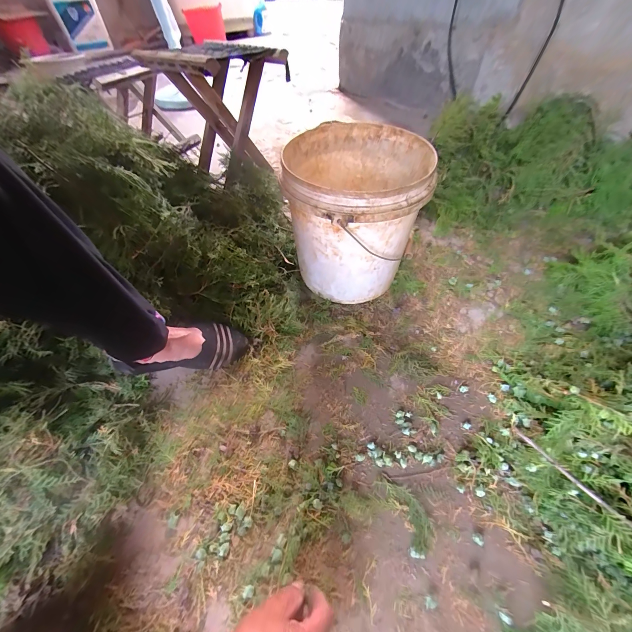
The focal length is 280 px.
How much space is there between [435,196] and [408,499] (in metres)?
0.724

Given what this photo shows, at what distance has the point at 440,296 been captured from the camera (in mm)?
609

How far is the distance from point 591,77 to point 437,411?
37.76 inches

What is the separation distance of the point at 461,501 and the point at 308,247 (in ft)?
1.497

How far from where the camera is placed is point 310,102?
1.541 m

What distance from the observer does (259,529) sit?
1.174 ft

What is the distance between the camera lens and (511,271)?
633 mm

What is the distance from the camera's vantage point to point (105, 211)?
45.1 centimetres

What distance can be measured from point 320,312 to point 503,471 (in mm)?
381

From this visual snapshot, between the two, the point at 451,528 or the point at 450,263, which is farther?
the point at 450,263

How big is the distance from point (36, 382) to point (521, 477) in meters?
0.750

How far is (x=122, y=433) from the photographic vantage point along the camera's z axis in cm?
42.2

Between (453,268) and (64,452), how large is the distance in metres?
0.800

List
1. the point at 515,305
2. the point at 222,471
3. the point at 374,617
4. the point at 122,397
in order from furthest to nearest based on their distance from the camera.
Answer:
1. the point at 515,305
2. the point at 122,397
3. the point at 222,471
4. the point at 374,617

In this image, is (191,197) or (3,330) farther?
(191,197)

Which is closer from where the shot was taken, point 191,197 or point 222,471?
point 222,471

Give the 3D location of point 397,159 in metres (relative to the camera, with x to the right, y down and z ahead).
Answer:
(0.158, -0.305, 0.537)

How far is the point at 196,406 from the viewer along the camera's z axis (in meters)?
0.467

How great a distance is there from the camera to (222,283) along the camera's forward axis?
21.53 inches

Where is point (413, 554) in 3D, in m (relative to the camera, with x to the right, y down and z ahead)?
(0.118, 0.288, 0.333)

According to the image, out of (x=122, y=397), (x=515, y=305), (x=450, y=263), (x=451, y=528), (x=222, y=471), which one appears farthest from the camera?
(x=450, y=263)

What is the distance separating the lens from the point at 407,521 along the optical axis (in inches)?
14.10

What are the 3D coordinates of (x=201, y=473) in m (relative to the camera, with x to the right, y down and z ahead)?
(-0.169, 0.233, 0.408)
